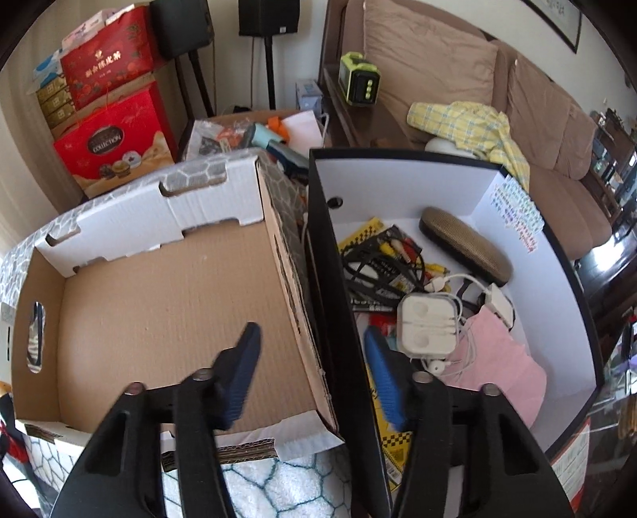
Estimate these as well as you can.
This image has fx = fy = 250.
**Tell me how far into the scene the spot at [403, 81] sits, measured from the camera. (in cm)**
The camera is 44.2 cm from the spot at [403, 81].

**How far away does the spot at [360, 156] sit from the point where this was shot in cm?**
21.9 cm.

**Tell me the distance between the camera and the white earphone case. (in cm)**
It's about 20.5 cm away.

